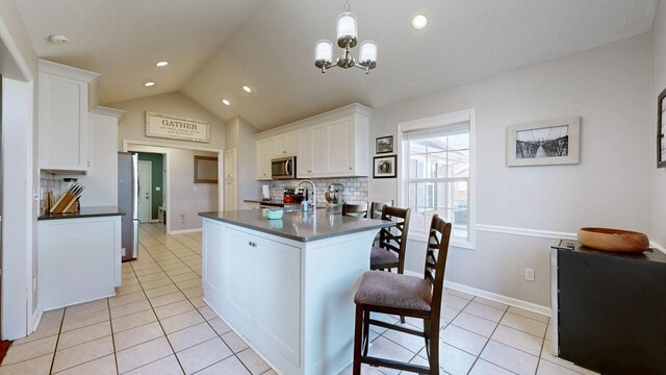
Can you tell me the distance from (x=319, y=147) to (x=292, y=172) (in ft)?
2.69

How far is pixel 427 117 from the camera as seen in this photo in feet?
11.1

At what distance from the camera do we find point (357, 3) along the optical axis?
8.54ft

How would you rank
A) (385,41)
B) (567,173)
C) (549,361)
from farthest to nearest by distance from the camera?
1. (385,41)
2. (567,173)
3. (549,361)

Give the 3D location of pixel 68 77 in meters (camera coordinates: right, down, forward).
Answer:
(-2.62, -1.08, 2.64)

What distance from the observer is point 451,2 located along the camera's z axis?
2326 millimetres

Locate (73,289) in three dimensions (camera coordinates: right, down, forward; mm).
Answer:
(-2521, 985, 2600)

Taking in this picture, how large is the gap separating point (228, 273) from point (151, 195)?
7335 mm

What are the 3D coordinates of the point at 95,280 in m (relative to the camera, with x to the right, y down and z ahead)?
(-2.41, 0.94, 2.71)

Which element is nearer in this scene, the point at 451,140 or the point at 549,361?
the point at 549,361

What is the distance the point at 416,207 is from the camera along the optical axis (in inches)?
143

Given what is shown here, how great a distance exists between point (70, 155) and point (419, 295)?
3.45m

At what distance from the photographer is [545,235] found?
251cm

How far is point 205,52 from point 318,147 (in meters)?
2.18

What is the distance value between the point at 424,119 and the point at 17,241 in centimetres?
400

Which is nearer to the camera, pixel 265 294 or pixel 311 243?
pixel 311 243

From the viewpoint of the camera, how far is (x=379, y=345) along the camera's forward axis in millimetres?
2002

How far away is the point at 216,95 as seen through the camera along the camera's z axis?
5.29 metres

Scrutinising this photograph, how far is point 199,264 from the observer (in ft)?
13.1

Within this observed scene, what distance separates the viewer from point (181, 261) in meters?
4.10

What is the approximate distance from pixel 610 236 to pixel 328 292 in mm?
1827

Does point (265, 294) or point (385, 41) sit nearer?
point (265, 294)

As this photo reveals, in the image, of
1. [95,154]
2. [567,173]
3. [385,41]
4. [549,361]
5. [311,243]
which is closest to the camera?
[311,243]
